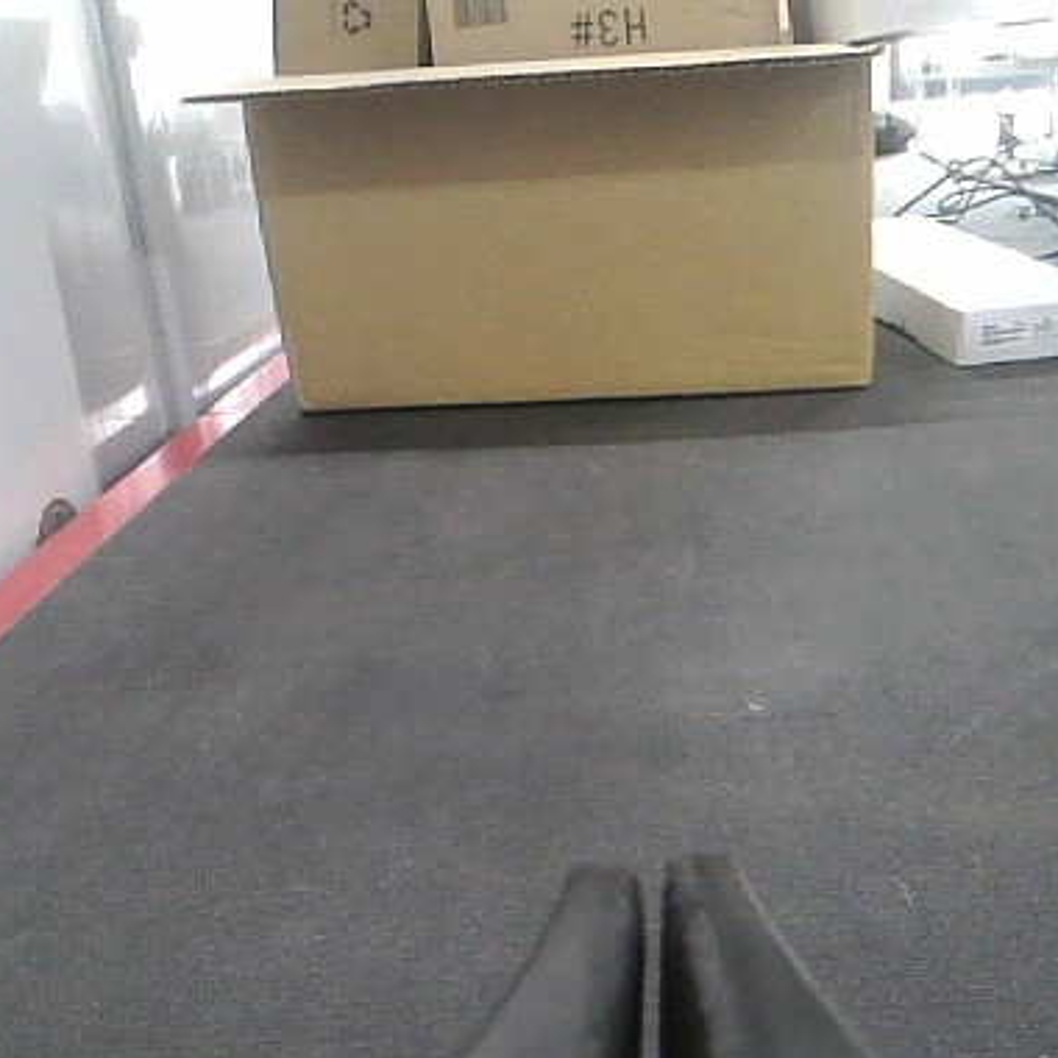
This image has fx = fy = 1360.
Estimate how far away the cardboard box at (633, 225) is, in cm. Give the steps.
Actual span ≈ 45.5 cm
Opposite edges: (270, 242), (870, 214)
Span in pixels = √((870 - 270)² + (242 - 214)²) = 601 px
Distance = focal length · actual span / span in pixels = 1360 · 45.5 / 601 = 103.0 cm
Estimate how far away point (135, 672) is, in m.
0.642
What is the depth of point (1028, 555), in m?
0.706
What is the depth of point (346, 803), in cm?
51.6
